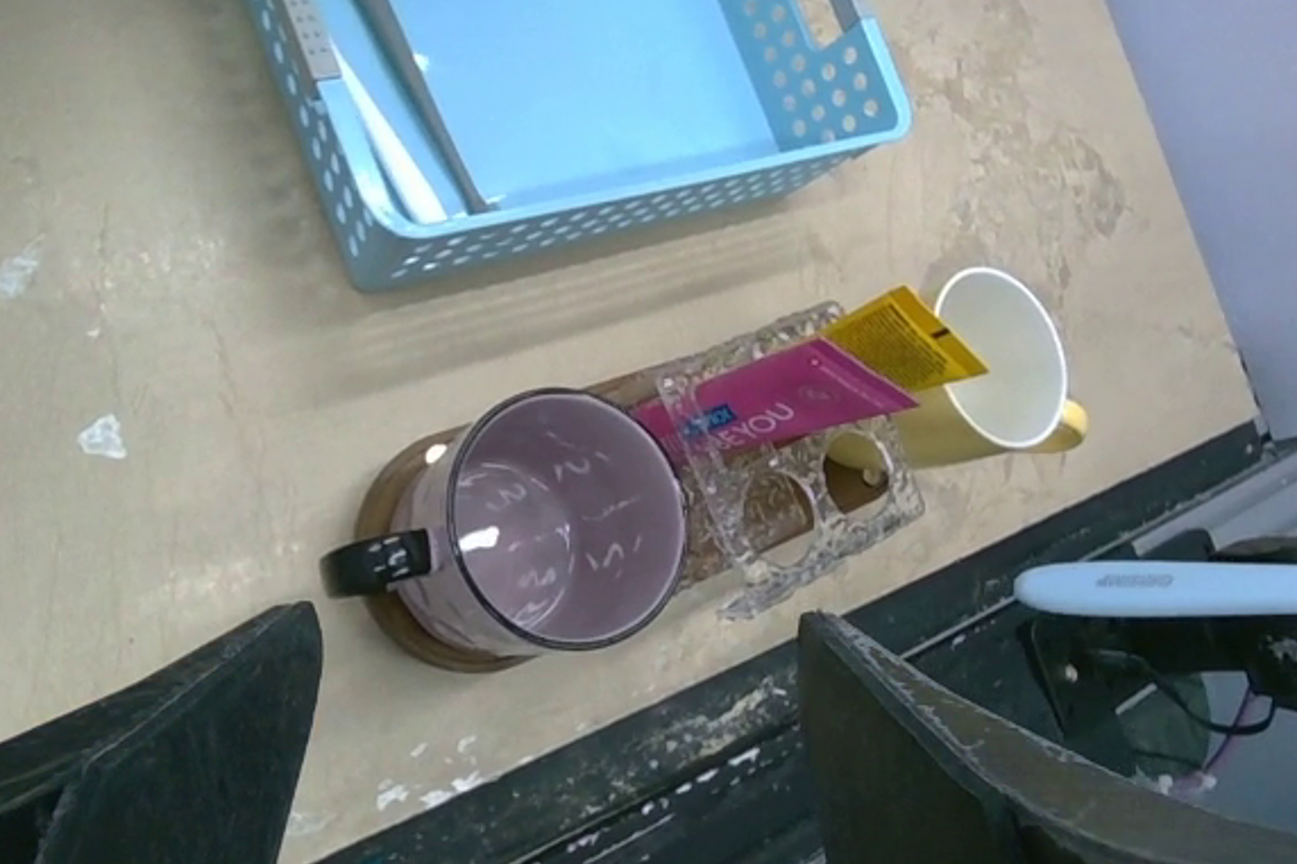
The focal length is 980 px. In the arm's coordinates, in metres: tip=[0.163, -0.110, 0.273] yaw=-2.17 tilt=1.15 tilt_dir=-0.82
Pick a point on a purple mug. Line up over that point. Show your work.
Purple mug: at (529, 561)
Where the gripper would land: (274, 681)
Error right in the image ≈ 0.092 m
Error up in the image ≈ 0.050 m
Image right, in the arm's axes = (cos(yaw), sin(yaw)) = (cos(-2.17), sin(-2.17)) = (-0.564, -0.826)
Image up, in the arm's axes = (-sin(yaw), cos(yaw)) = (0.826, -0.564)
Move = error right × image right + error up × image up = 0.092 × (-0.564, -0.826) + 0.050 × (0.826, -0.564) = (-0.011, -0.104) m
Goal = tip + move = (0.163, -0.110) + (-0.011, -0.104) = (0.152, -0.214) m
Length of the move = √((-0.011)² + (-0.104)²) = 0.105 m
Lined up before moving (within 0.02 m)? 0.105 ≥ 0.02, so no
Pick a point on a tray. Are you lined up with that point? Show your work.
Tray: at (642, 91)
Where the gripper would land: (274, 681)
Error right in the image ≈ 0.159 m
Error up in the image ≈ 0.311 m
Image right, in the arm's axes = (cos(yaw), sin(yaw)) = (cos(-2.17), sin(-2.17)) = (-0.564, -0.826)
Image up, in the arm's axes = (-sin(yaw), cos(yaw)) = (0.826, -0.564)
Move = error right × image right + error up × image up = 0.159 × (-0.564, -0.826) + 0.311 × (0.826, -0.564) = (0.167, -0.307) m
Goal = tip + move = (0.163, -0.110) + (0.167, -0.307) = (0.330, -0.417) m
Length of the move = √(0.167² + (-0.307)²) = 0.349 m
Lined up (within 0.02 m)? 0.349 ≥ 0.02, so no
